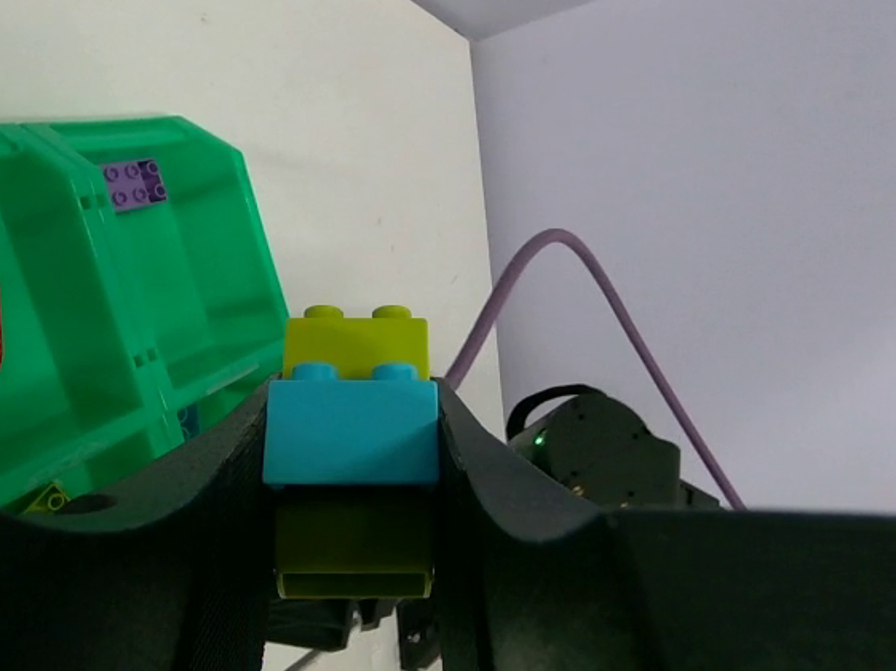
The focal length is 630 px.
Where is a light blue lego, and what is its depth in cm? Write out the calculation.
Location: (337, 432)
Edge pixels: (351, 381), (351, 484)
Size in the image = 484 − 381 = 103 px
Real size ≈ 1.9 cm
Depth = focal length × real size / size in the image = 630 × 1.9 / 103 = 11.6 cm
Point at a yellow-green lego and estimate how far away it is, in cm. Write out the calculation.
Location: (355, 345)
Edge pixels: (285, 342), (427, 342)
Size in the image = 427 − 285 = 142 px
Real size ≈ 3.1 cm
Depth = focal length × real size / size in the image = 630 × 3.1 / 142 = 13.8 cm
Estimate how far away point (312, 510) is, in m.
0.118
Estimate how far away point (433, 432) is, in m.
0.114
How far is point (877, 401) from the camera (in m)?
0.732
